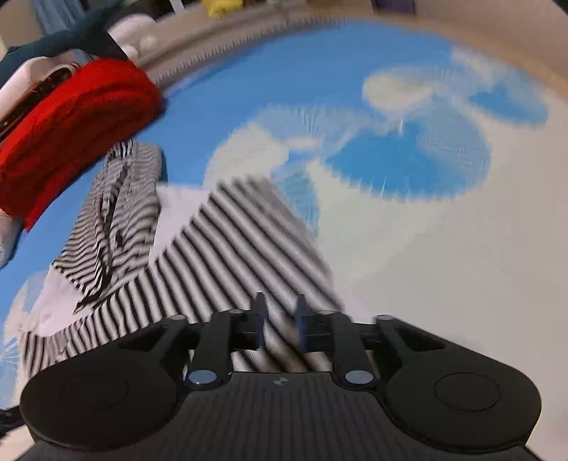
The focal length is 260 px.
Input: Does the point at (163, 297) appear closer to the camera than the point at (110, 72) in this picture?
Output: yep
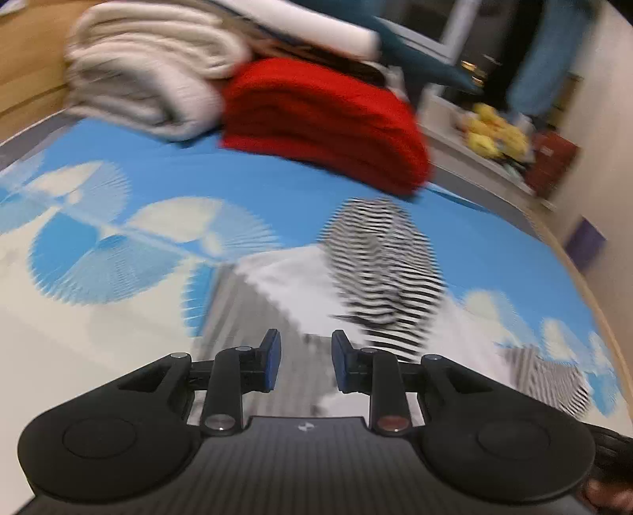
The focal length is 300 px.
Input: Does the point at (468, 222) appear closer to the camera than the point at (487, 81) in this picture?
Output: yep
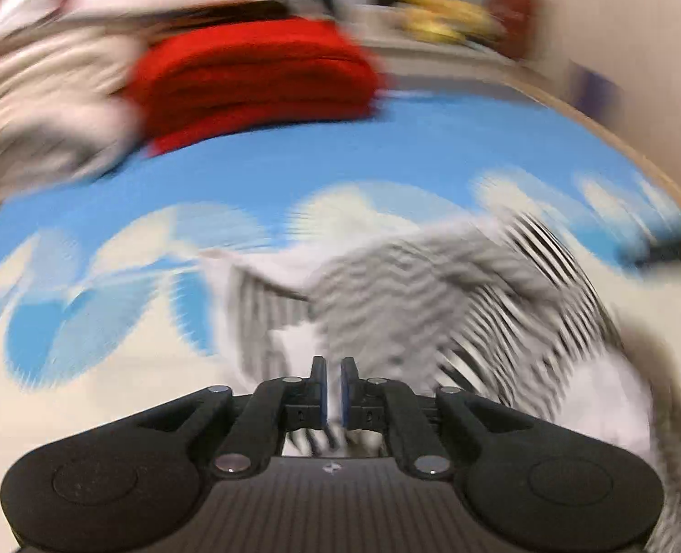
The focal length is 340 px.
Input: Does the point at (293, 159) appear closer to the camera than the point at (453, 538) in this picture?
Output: nope
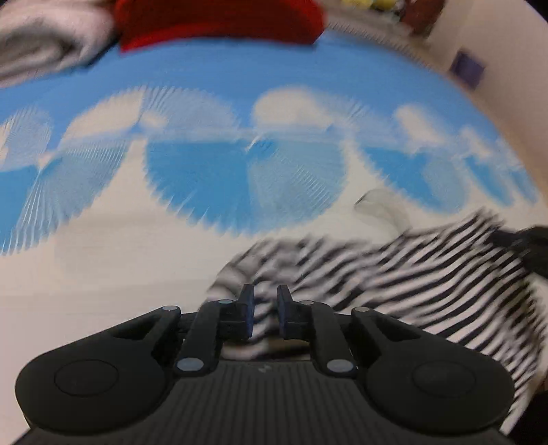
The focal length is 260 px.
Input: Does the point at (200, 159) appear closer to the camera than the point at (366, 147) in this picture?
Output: yep
